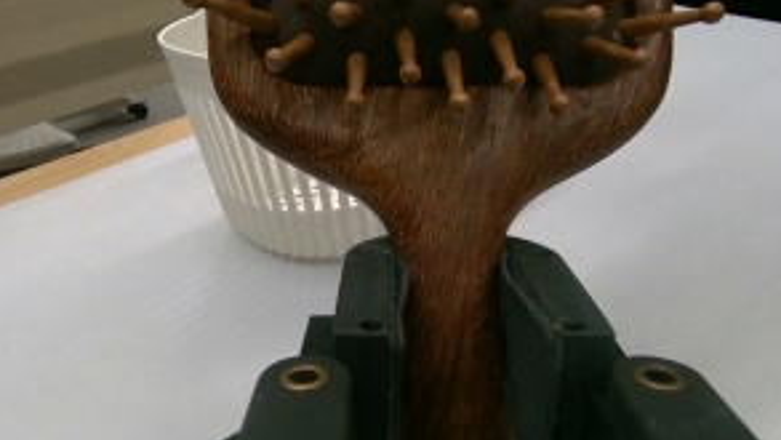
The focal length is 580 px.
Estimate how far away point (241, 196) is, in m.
0.268
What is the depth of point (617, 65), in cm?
8.3
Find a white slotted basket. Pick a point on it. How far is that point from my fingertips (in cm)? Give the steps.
Where the fingertips would meet: pixel (439, 291), depth ≈ 11.4 cm
White slotted basket: pixel (289, 212), depth ≈ 26.0 cm
Forward = object depth − fingertip depth = 26.0 − 11.4 = 14.6 cm
Right of the fingertips ≈ -5.5 cm
Down from the fingertips ≈ -2.6 cm
Distance = √(forward² + right² + down²) = √(14.6² + (-5.5)² + (-2.6)²) = 15.8 cm
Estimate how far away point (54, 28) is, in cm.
120.5
